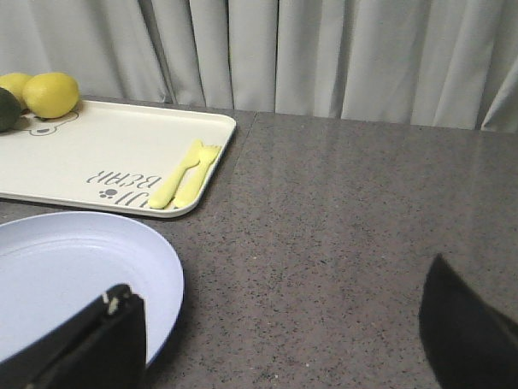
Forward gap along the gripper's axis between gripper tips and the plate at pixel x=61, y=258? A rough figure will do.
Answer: 25 cm.
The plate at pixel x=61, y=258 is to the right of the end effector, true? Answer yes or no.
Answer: No.
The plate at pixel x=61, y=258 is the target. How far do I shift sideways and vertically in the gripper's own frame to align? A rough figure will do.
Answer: 20 cm left and 12 cm down.
